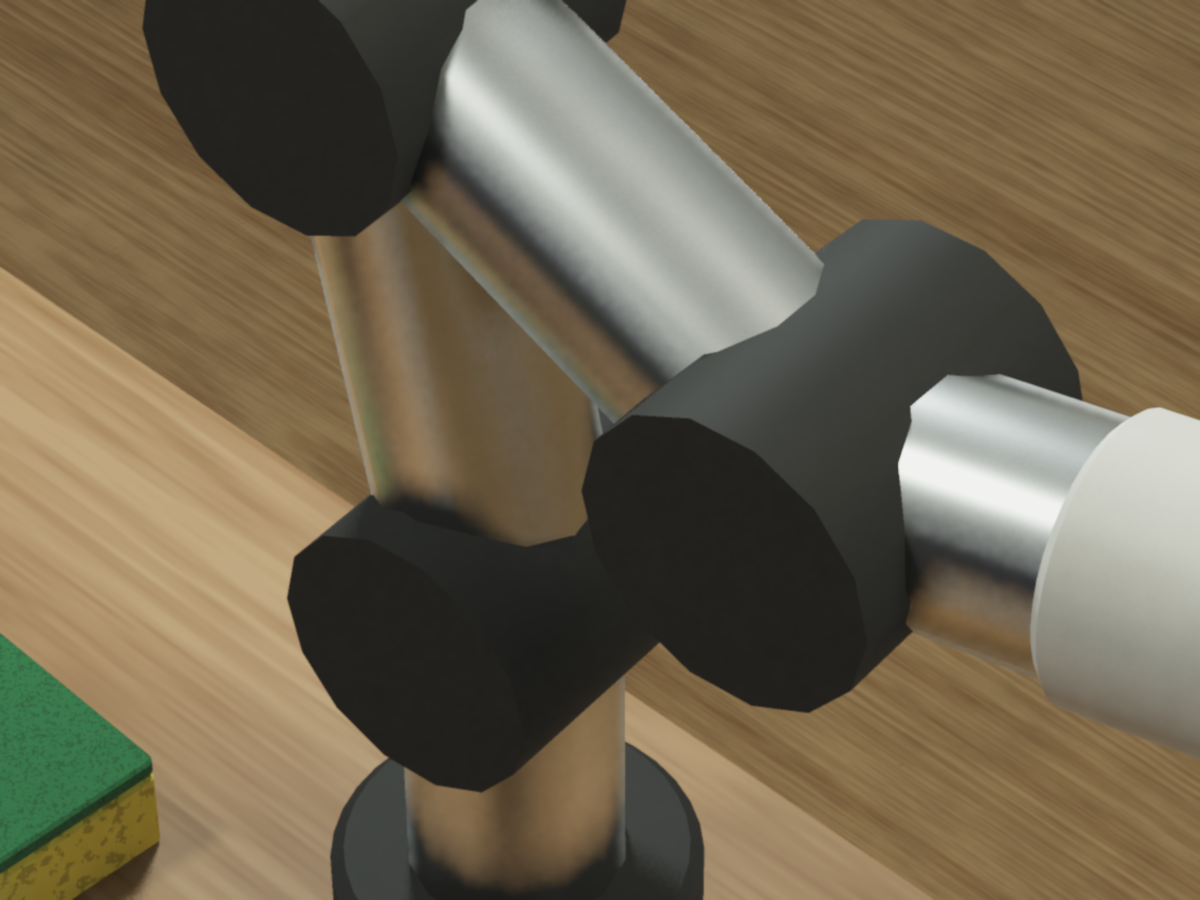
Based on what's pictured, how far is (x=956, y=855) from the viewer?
8.151 ft

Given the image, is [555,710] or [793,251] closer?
[793,251]

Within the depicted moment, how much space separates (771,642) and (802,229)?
76.78 inches

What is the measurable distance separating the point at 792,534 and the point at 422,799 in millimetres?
258

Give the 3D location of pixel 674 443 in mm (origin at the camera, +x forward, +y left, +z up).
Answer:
(949, -17, 1)

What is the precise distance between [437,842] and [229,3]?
0.911ft

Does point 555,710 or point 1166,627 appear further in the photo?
point 555,710

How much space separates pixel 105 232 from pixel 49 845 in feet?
5.640

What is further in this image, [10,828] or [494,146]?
[10,828]

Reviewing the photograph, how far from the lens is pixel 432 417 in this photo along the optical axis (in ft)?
3.508

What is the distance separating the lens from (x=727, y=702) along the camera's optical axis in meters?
2.576

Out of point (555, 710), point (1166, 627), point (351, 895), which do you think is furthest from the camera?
point (351, 895)

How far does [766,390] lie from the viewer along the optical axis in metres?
0.947

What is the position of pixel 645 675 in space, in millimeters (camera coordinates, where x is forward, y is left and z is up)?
(2593, -28, -137)

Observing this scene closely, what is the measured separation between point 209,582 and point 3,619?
0.065m

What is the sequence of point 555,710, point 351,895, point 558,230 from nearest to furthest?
point 558,230 < point 555,710 < point 351,895

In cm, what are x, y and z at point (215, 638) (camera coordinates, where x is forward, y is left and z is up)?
(131.7, 11.9, -5.8)

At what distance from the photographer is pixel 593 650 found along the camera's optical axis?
110.5cm

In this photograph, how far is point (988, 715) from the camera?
2.567 m

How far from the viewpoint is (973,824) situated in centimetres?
250.2

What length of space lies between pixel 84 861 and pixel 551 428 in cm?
23.8

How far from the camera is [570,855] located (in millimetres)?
1171

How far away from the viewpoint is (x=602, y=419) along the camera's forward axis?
3.678 feet
